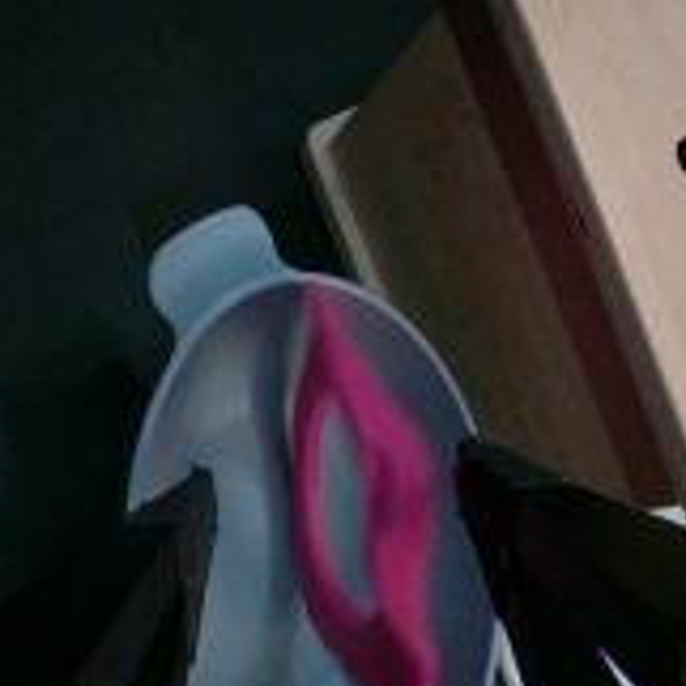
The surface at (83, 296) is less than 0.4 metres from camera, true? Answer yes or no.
yes
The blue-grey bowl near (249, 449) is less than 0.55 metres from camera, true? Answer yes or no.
yes
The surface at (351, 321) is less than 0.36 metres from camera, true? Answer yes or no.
yes
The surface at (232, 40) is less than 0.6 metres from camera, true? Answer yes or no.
yes
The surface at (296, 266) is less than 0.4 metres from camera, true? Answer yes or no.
yes
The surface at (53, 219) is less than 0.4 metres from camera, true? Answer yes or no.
yes
